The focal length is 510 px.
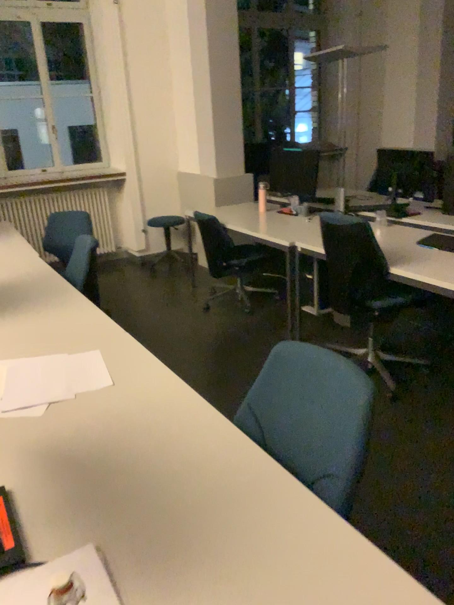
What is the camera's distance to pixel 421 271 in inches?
101

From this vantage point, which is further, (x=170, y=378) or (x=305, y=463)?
(x=170, y=378)

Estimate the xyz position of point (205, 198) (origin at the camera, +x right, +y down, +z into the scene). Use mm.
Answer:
(-198, -954, 4953)

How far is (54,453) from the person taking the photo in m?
1.27

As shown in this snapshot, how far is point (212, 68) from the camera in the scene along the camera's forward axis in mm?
4723

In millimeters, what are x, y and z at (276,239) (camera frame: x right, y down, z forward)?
(342, -386, 3412)

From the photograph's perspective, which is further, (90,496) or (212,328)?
(212,328)

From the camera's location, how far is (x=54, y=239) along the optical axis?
4.30 meters

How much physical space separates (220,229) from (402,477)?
2.57 metres

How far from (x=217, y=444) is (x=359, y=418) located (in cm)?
38

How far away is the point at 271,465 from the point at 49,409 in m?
0.69

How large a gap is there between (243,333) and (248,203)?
153 centimetres

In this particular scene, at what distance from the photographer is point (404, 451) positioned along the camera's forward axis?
7.66ft

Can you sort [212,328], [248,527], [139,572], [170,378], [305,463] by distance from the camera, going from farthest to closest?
[212,328]
[170,378]
[305,463]
[248,527]
[139,572]

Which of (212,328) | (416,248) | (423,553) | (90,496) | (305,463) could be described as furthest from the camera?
(212,328)

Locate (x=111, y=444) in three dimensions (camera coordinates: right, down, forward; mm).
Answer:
(-295, 382, 1301)

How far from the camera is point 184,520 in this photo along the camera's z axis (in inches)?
40.9

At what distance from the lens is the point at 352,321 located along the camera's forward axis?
9.72ft

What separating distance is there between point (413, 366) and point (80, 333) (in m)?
2.02

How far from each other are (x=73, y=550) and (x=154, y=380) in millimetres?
687

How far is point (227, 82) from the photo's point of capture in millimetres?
4902

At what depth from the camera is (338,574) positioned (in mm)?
893

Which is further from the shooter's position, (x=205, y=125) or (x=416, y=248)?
(x=205, y=125)
